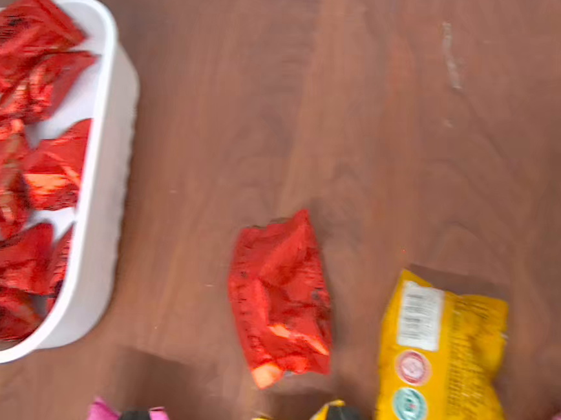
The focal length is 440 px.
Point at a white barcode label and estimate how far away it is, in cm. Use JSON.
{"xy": [423, 300], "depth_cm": 23.4}
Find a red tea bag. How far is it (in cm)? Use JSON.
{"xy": [276, 284], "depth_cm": 25.9}
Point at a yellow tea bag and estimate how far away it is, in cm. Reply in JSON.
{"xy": [444, 332], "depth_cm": 21.8}
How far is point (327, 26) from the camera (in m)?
0.339
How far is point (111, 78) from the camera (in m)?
0.297
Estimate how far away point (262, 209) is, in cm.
30.1
